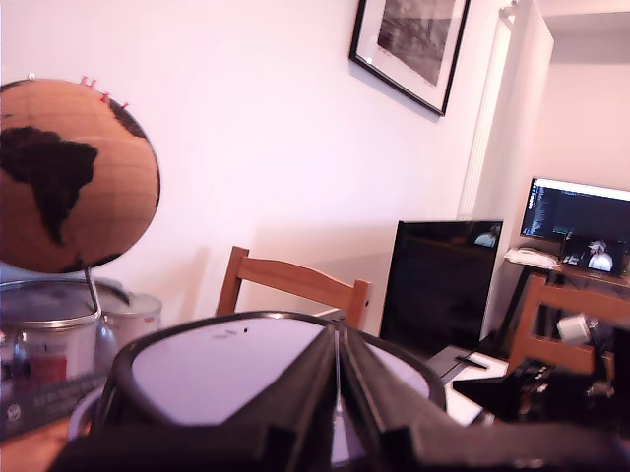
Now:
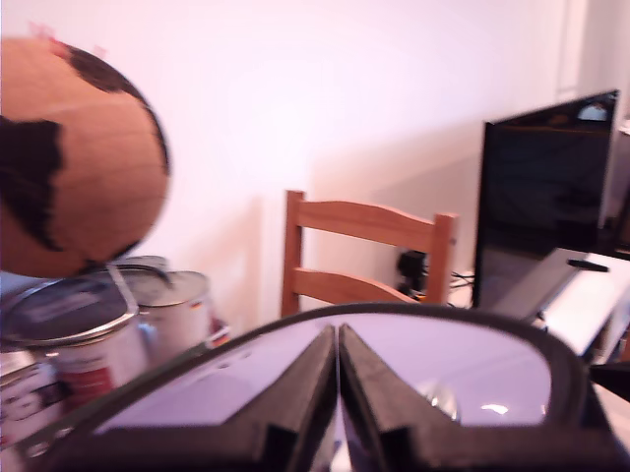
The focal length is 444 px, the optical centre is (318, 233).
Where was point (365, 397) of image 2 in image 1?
on the gripper
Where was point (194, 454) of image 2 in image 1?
on the gripper
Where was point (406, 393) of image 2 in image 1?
on the gripper
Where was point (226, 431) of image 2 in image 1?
on the gripper
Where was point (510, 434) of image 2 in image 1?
on the gripper
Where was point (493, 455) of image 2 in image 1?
on the gripper
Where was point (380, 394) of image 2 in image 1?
on the gripper
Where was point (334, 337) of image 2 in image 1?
on the gripper
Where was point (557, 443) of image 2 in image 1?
on the gripper
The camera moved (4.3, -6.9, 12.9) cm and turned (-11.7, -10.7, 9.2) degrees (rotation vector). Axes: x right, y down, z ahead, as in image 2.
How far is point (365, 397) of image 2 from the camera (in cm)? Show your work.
Same point in image 1: it moves with the camera, so can't triangulate
Depth by eye ≈ 8.8 cm
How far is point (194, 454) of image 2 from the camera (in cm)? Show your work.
Same point in image 1: it moves with the camera, so can't triangulate
Depth by eye ≈ 5.4 cm
